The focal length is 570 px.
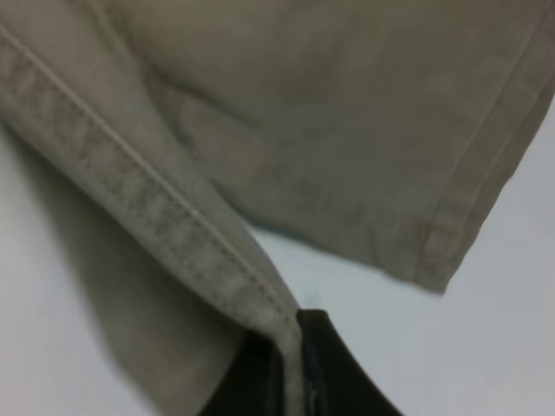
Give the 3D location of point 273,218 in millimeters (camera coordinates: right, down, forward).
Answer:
(-2, 6, 318)

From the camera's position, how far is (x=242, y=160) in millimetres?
309

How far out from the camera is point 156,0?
0.296 meters

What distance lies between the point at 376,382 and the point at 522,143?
0.581ft

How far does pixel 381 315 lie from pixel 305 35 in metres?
0.171

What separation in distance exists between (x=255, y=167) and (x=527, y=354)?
223 mm

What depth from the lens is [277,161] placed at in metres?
0.316

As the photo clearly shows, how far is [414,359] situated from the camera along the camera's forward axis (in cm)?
35.9

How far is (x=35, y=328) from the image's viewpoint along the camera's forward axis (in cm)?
28.0

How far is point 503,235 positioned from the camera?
1.236 ft

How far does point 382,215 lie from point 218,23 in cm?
14.0

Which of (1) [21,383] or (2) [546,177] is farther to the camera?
(2) [546,177]

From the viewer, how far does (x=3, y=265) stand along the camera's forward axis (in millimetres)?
277

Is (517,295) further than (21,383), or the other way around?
(517,295)

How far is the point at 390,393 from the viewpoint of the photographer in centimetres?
35.3

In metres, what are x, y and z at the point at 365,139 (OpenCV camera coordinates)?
(0.051, -0.039, 0.333)

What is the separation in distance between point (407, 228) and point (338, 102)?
0.084m

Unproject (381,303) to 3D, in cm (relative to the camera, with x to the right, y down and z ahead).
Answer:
(6.4, 5.8, 35.3)

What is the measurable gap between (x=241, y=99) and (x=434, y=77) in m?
0.122

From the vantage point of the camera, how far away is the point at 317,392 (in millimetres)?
88
